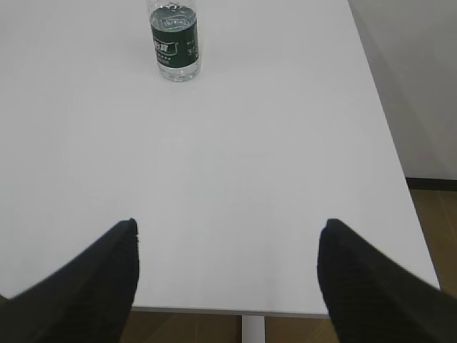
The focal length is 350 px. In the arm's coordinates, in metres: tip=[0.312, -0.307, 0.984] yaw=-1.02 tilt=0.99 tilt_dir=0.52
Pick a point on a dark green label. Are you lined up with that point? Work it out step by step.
Dark green label: pixel (176, 48)
Where the gripper would land if it went straight down: (211, 322)
Offset right in the image ≈ -0.047 m
Offset up in the image ≈ 0.308 m
Image right, in the arm's axes = (cos(yaw), sin(yaw)) = (cos(-1.02), sin(-1.02)) = (0.523, -0.852)
Image up, in the arm's axes = (-sin(yaw), cos(yaw)) = (0.852, 0.523)
Move = offset right · image right + offset up · image up = -0.047 · (0.523, -0.852) + 0.308 · (0.852, 0.523) = (0.238, 0.201) m
New position = tip + move = (0.312, -0.307) + (0.238, 0.201) = (0.550, -0.106) m
Distance to move = √(0.238² + 0.201²) = 0.312 m
Lined up (within 0.02 m)? 0.312 ≥ 0.02, so no
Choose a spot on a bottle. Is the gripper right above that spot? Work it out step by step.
Bottle: pixel (173, 19)
Where the gripper would land if it went straight down: (211, 322)
Offset right in the image ≈ -0.049 m
Offset up in the image ≈ 0.316 m
Image right, in the arm's axes = (cos(yaw), sin(yaw)) = (cos(-1.02), sin(-1.02)) = (0.523, -0.852)
Image up, in the arm's axes = (-sin(yaw), cos(yaw)) = (0.852, 0.523)
Move = offset right · image right + offset up · image up = -0.049 · (0.523, -0.852) + 0.316 · (0.852, 0.523) = (0.244, 0.207) m
New position = tip + move = (0.312, -0.307) + (0.244, 0.207) = (0.556, -0.100) m
Distance to move = √(0.244² + 0.207²) = 0.320 m
Lined up (within 0.02 m)? 0.320 ≥ 0.02, so no
